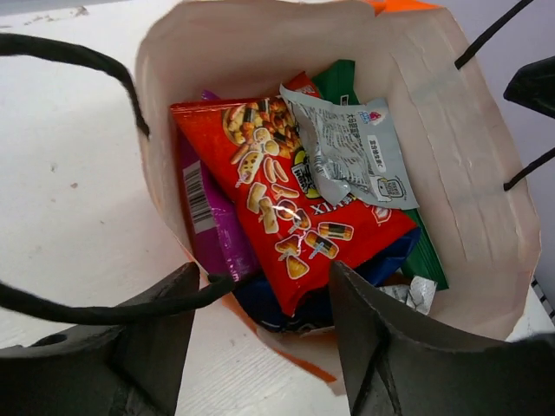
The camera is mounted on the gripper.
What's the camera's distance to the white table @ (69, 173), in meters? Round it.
around 0.35 meters
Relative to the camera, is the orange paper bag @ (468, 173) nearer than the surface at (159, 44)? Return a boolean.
false
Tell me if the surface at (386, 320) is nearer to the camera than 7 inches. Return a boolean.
true
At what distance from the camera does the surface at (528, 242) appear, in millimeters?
around 194 millimeters
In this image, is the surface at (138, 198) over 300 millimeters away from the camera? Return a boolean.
true
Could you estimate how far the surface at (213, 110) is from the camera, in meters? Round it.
around 0.20 meters
